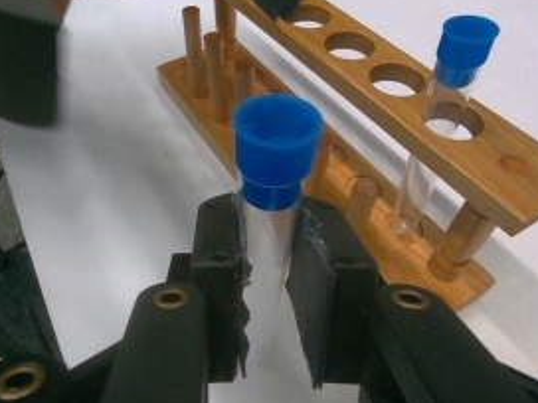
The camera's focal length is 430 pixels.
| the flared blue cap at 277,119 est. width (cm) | 1.2 |
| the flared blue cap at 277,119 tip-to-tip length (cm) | 2.0 |
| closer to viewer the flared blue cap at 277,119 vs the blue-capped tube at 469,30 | flared blue cap |
